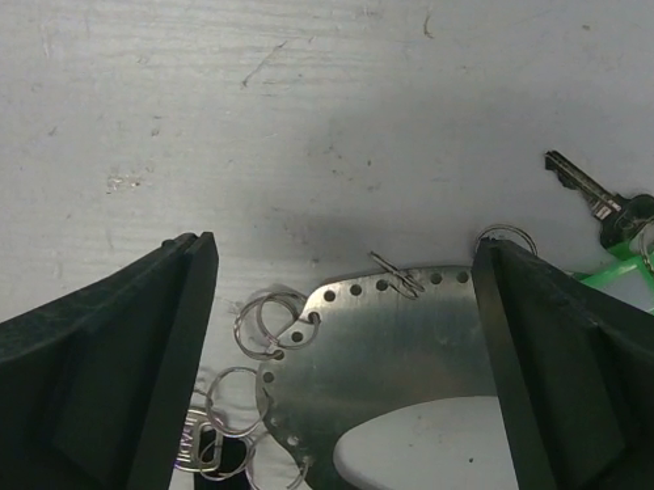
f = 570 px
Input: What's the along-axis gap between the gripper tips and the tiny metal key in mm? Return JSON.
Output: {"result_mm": 36}
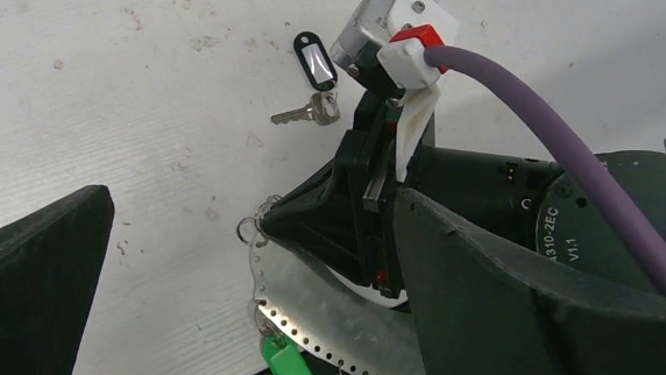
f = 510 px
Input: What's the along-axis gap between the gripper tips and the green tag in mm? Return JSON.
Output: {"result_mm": 18}
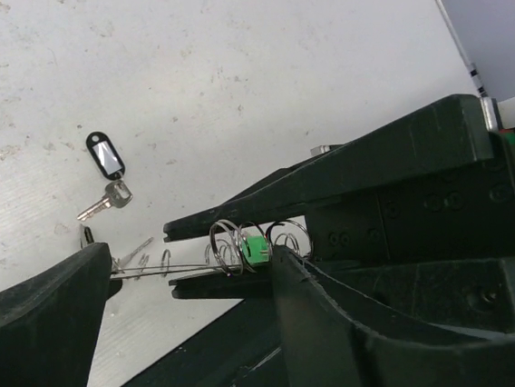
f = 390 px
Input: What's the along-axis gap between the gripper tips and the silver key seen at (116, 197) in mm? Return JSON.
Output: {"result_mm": 154}
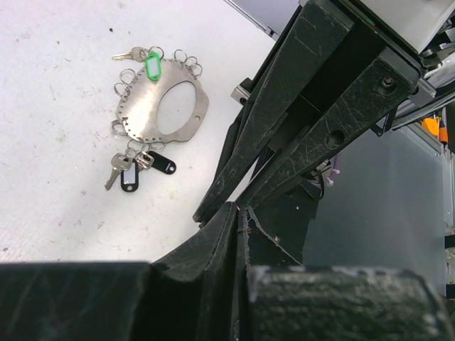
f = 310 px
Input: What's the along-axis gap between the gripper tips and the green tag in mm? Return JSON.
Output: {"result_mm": 355}
